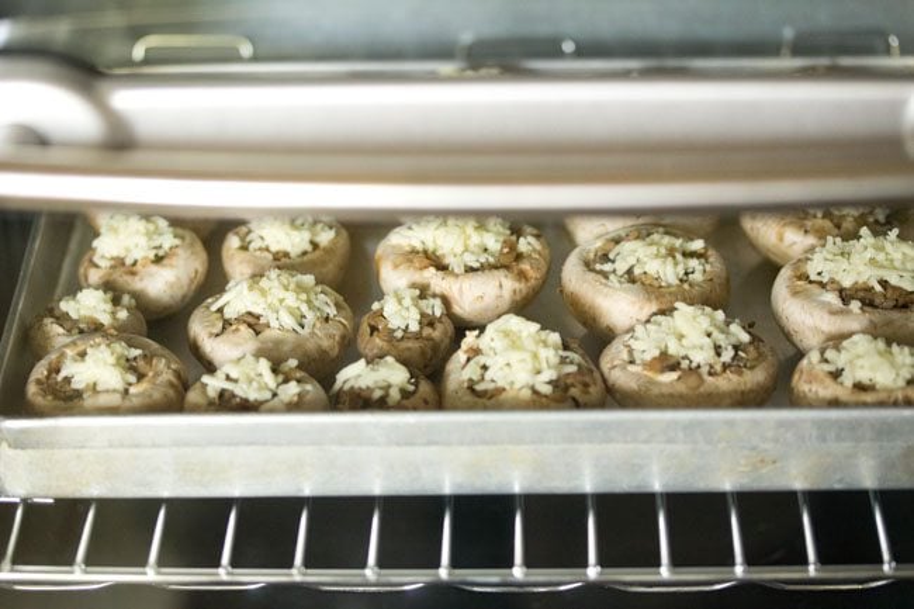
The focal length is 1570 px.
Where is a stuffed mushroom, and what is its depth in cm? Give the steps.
Position in the image: (689, 362)
Opposite edges: (599, 362), (776, 363)
Size in pixels = sqrt((776 - 599)**2 + (363 - 362)**2) = 177 px
Actual size ~ 5.3 cm
Distance = focal length * actual size / size in pixels = 1570 * 5.3 / 177 = 47.0 cm
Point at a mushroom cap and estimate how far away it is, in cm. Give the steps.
Position in the image: (688, 383)
Opposite edges: (603, 377), (774, 386)
Size in pixels = sqrt((774 - 603)**2 + (386 - 377)**2) = 171 px
Actual size ~ 5.0 cm
Distance = focal length * actual size / size in pixels = 1570 * 5.0 / 171 = 45.9 cm
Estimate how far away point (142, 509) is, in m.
0.469
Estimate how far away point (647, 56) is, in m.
0.492
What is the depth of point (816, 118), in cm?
40.9
